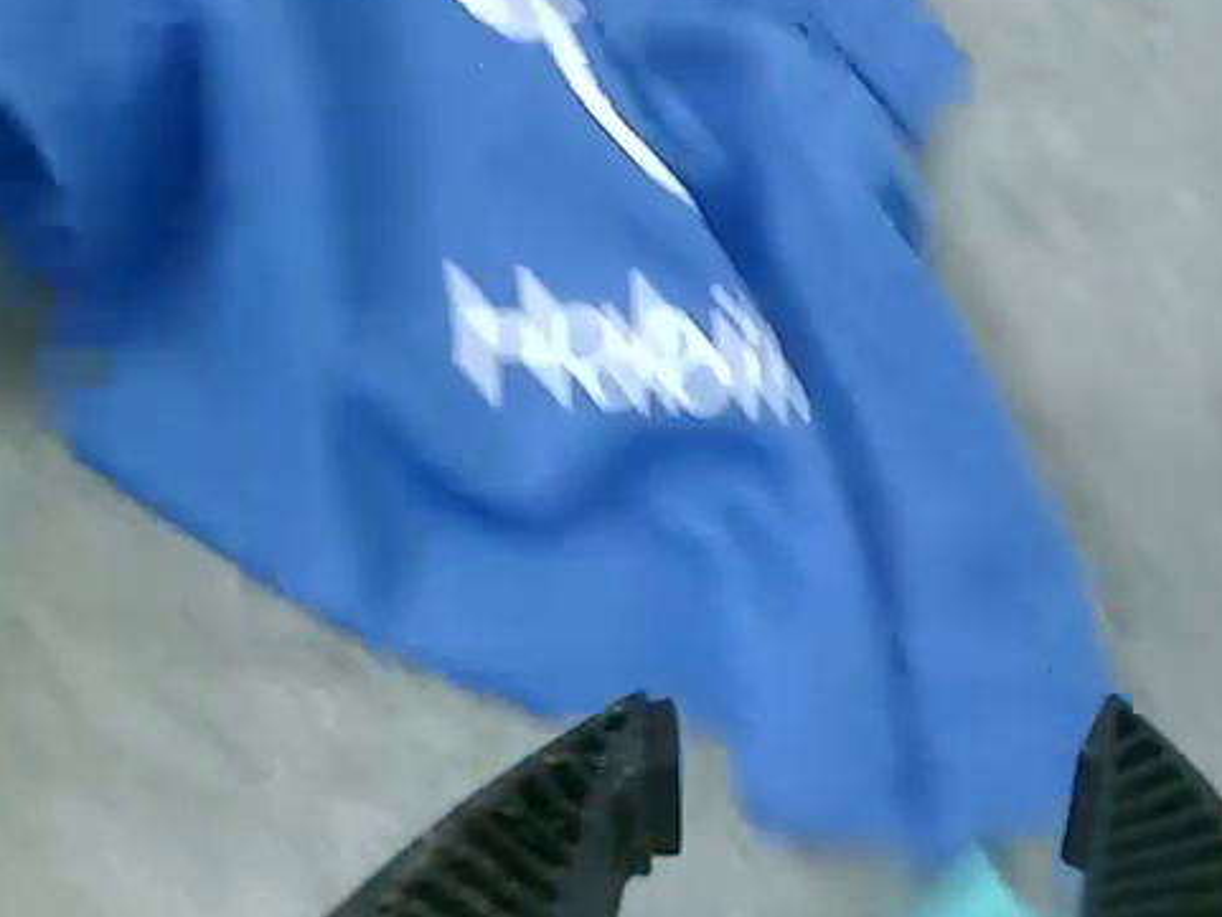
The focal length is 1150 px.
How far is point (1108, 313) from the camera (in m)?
0.26
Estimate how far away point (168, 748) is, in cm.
25.5
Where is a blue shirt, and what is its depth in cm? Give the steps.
Pixel: (588, 415)
Edge pixels: (64, 421), (1007, 421)
Span in the image = 1007 - 64 = 943 px
Real span ≈ 20.2 cm
Depth = focal length × real span / span in the image = 1150 × 20.2 / 943 = 24.6 cm
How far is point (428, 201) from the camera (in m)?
0.24
